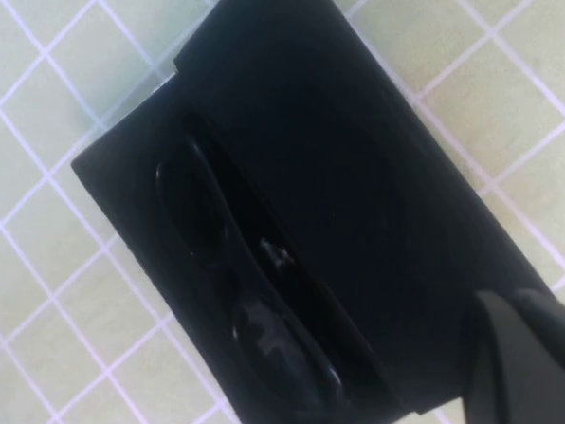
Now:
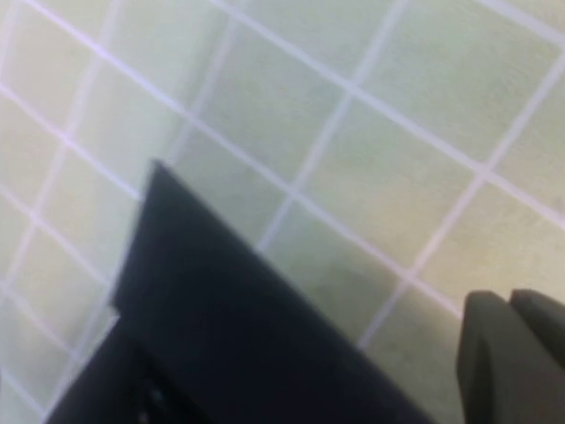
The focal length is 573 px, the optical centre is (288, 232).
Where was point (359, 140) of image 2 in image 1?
out of view
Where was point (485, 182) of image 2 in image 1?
[490, 39]
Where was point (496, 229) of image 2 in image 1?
[488, 74]
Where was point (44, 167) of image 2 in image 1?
out of view
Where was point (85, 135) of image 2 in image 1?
out of view
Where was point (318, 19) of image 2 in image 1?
out of view
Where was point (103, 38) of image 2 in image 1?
out of view
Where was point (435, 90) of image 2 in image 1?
out of view
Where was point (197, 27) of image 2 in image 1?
out of view
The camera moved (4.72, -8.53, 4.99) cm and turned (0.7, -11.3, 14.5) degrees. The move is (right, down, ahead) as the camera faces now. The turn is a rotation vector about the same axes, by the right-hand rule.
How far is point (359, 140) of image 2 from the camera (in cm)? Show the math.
Same point in image 1: out of view, so can't triangulate
Estimated depth ≈ 18.5 cm
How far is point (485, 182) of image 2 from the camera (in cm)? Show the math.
Same point in image 1: (490, 39)
Lens distortion: small
Corrected for the turn = (490, 39) rotated by (-0.7, 11.3, -14.5) degrees = (565, -32)
Parallax in y = -32 - 182 = -214 px
Pixels from centre = -32 - 232 = -264 px
Depth = (focal length × move down - pixels from centre × move ahead) / parallax = (573 × (-8.53) - (-264) × 4.99) / (-214) = (-4887.69 - (-1317.36)) / (-214) = -3570.33 / (-214) = 16.7 cm
